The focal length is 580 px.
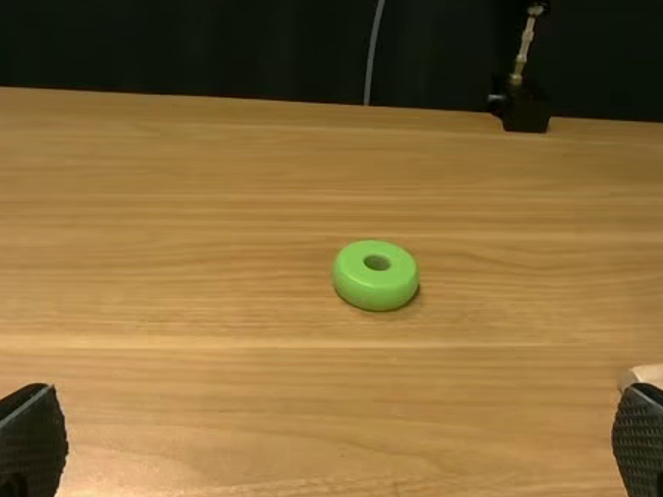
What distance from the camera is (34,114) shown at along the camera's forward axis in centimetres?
52.6

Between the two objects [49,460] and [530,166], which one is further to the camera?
[530,166]

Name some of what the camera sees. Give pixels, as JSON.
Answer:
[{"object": "light green ring", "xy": [376, 275]}]

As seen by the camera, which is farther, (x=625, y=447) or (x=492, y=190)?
(x=492, y=190)

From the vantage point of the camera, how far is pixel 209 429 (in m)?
0.268

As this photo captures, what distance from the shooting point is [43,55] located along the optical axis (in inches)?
24.51

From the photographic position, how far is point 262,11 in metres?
0.616

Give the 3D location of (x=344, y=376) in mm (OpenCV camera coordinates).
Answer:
(6, 66, 302)

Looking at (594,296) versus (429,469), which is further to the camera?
(594,296)

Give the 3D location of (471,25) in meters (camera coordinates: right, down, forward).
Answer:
(0.159, -0.254, 0.646)

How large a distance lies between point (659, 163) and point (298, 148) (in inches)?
13.83

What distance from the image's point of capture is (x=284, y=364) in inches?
12.02

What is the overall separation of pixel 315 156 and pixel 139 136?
6.18 inches

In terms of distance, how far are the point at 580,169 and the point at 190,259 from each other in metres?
0.368

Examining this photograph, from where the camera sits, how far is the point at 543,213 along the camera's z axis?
45.8 centimetres

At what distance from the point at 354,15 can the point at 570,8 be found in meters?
0.249

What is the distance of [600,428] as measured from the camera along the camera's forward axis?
28.9cm

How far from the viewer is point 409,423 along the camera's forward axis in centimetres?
28.1
